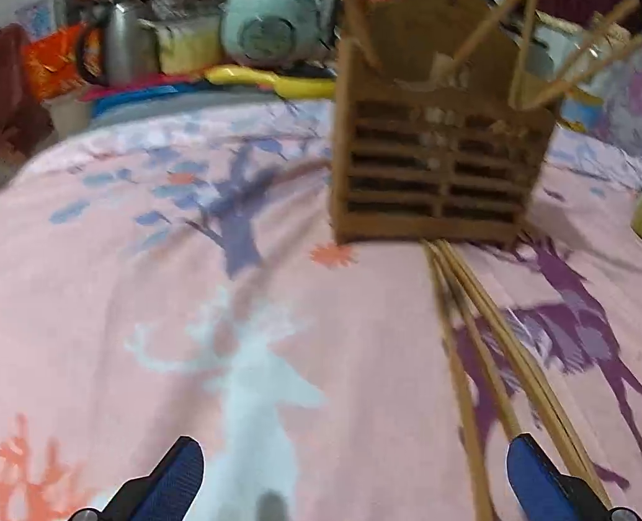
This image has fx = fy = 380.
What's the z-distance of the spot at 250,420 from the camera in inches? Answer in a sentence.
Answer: Looking through the camera, the spot at 250,420 is about 6.1in away.
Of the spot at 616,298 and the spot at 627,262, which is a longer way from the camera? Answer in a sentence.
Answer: Measured from the camera, the farther of the spot at 616,298 and the spot at 627,262 is the spot at 627,262.
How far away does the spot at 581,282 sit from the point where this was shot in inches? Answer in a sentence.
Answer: Relative to the camera, the spot at 581,282 sits at a depth of 9.6in.
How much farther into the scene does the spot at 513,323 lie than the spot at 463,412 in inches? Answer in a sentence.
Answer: The depth offset of the spot at 513,323 relative to the spot at 463,412 is 1.9in.
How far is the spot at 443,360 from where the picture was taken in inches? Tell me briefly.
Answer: The camera is separated from the spot at 443,360 by 7.3in.
